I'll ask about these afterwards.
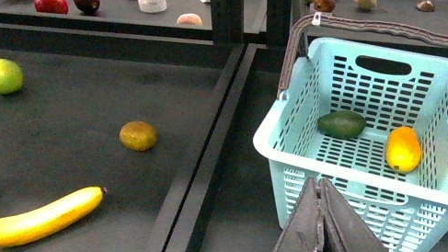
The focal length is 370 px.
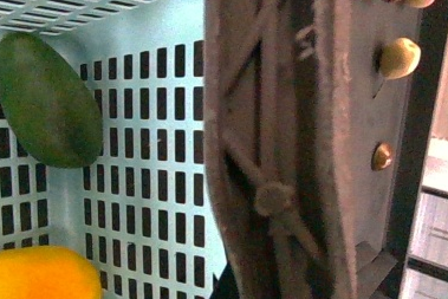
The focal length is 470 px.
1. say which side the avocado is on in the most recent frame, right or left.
Left.
